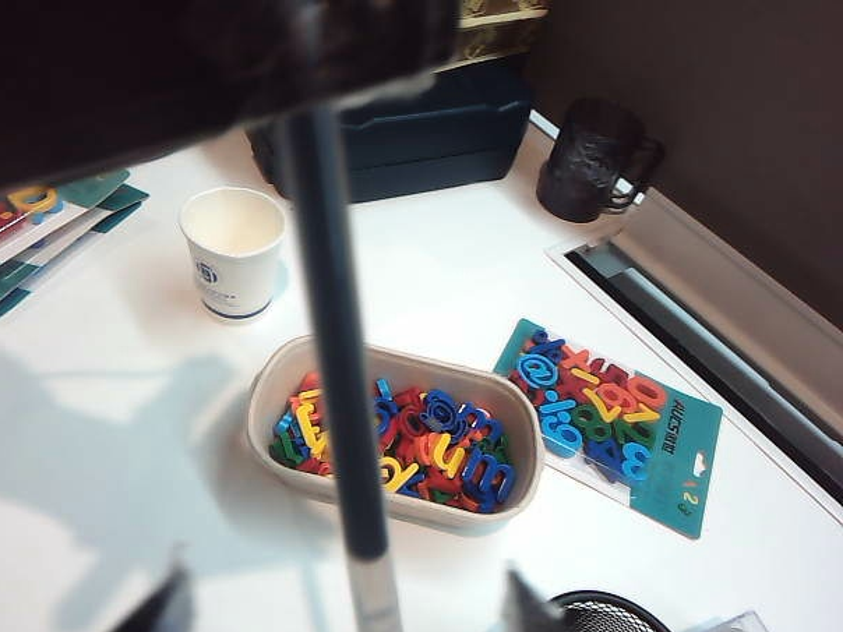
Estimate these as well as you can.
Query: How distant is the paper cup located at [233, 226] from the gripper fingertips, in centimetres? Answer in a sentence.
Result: The paper cup located at [233, 226] lies roughly 42.5 centimetres from the fingertips.
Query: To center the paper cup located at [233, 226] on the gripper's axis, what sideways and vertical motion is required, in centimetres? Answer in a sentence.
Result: The alignment correction needed for the paper cup located at [233, 226] in the gripper's own frame is 13.0 centimetres left and 10.3 centimetres down.
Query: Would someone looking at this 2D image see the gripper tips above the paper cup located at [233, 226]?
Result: No.
